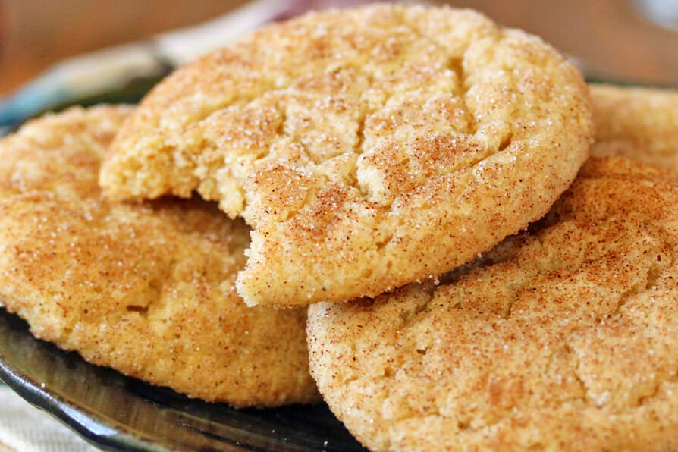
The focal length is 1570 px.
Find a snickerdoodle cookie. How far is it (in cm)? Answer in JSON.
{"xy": [362, 145], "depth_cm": 25.2}
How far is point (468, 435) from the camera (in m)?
0.22
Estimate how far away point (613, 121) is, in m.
0.29
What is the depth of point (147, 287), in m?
0.26
